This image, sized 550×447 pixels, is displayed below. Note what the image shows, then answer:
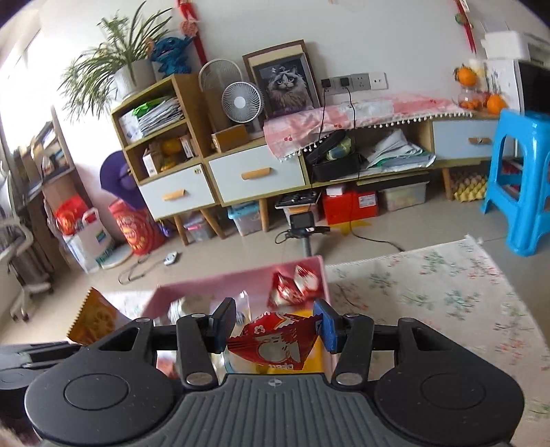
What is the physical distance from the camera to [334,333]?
0.095 meters

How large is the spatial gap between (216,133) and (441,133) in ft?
2.938

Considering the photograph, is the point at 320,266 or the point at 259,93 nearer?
the point at 320,266

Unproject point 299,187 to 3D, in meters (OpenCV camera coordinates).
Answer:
(0.095, -0.223, 1.014)

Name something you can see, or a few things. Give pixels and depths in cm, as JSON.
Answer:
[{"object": "red packet", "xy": [275, 340], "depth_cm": 11.8}]

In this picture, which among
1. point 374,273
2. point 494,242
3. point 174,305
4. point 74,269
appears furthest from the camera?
point 74,269

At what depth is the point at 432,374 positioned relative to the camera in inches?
1.99

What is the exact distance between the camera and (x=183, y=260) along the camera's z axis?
1.182m

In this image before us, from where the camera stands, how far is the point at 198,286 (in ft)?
1.159

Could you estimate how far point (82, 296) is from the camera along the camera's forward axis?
119.7 centimetres

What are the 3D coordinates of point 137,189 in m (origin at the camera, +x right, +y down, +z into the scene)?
(-0.720, -0.277, 1.168)

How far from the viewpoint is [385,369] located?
211mm

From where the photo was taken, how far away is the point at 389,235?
908 mm

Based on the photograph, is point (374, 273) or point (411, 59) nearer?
point (374, 273)

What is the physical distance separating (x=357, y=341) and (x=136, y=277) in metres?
1.336

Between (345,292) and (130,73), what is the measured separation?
3.924 ft

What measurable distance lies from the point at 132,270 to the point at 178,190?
565 mm

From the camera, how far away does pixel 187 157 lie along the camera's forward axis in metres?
1.139
